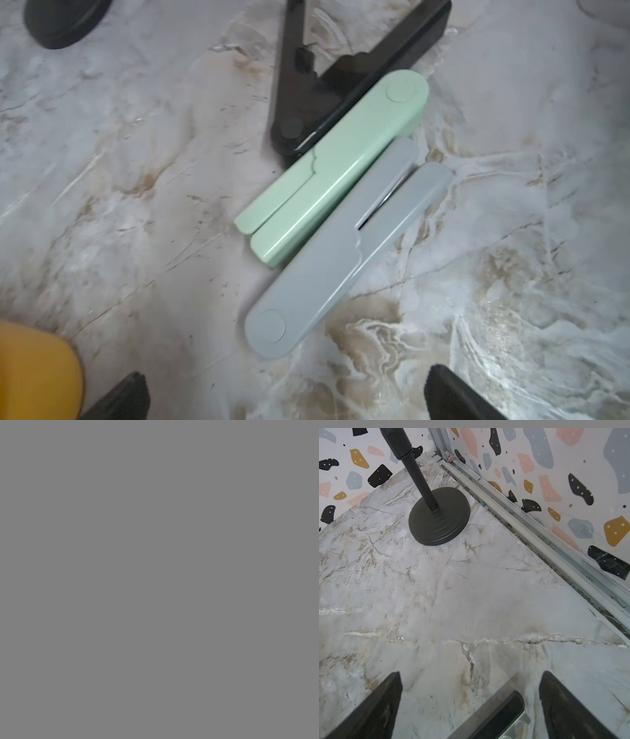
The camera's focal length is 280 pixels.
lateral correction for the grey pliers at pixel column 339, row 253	right
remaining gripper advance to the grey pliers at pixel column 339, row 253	7.2 cm
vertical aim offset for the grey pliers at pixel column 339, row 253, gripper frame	up 0.5 cm
